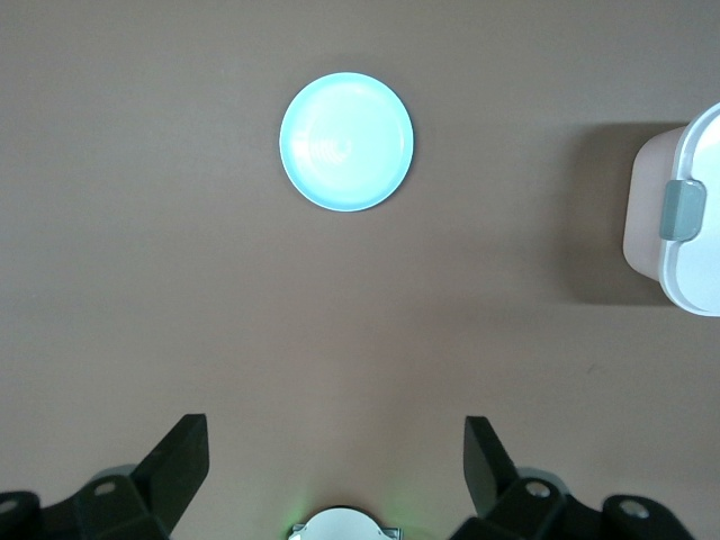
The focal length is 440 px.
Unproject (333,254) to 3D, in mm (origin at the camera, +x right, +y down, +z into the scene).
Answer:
(-44, -30, 649)

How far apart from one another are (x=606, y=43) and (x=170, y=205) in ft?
2.13

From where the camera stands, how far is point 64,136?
0.63 meters

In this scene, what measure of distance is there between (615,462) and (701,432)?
0.14 metres

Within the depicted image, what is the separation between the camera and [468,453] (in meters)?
0.14

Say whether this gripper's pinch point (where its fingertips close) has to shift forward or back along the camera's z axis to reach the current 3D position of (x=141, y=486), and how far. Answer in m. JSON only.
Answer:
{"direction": "back", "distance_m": 0.050}

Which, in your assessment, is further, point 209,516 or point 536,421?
point 209,516

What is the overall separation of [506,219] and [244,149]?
1.282ft

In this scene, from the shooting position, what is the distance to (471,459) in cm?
14.3

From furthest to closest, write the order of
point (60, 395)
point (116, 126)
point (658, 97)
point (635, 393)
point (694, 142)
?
point (60, 395)
point (635, 393)
point (116, 126)
point (658, 97)
point (694, 142)

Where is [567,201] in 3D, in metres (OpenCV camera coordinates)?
(0.291, -0.104, 0.619)

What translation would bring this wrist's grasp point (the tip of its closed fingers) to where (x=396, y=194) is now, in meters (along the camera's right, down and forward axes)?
(0.058, -0.178, 0.464)

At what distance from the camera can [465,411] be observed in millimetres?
689

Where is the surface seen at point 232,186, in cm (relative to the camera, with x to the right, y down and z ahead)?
(-19.2, -13.0, 63.6)

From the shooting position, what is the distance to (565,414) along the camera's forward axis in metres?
0.68

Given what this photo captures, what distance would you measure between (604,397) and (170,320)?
689mm

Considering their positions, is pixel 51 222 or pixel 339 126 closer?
pixel 339 126

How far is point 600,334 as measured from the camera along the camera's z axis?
65.5 cm

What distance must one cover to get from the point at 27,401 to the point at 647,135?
1.04 m

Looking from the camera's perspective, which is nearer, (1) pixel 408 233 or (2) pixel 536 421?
(1) pixel 408 233

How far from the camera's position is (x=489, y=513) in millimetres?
95

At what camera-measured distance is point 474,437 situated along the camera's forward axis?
137 millimetres

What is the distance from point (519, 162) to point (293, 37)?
357 mm

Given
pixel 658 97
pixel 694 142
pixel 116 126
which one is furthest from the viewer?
pixel 116 126

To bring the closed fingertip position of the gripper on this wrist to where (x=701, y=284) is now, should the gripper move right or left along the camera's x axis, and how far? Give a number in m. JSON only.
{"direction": "right", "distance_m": 0.387}

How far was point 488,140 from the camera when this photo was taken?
0.61 m

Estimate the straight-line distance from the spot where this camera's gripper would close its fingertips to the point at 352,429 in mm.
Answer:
572
